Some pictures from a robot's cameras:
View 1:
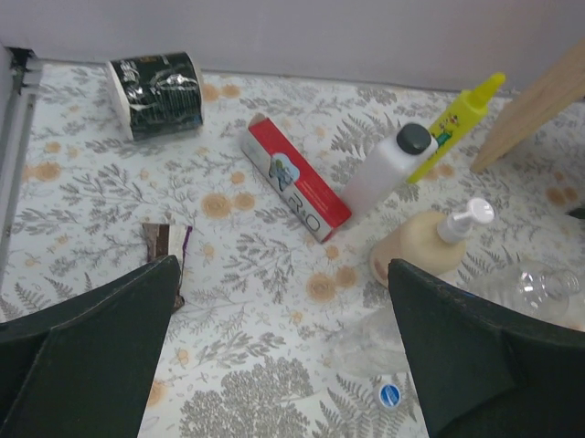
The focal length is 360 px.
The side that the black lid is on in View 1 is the right.
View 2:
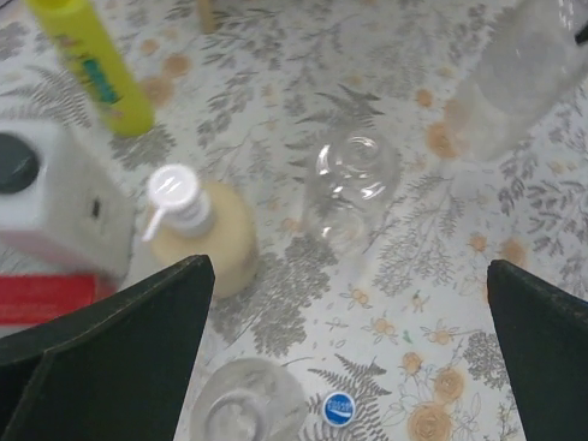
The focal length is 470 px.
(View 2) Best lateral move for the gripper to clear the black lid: right.
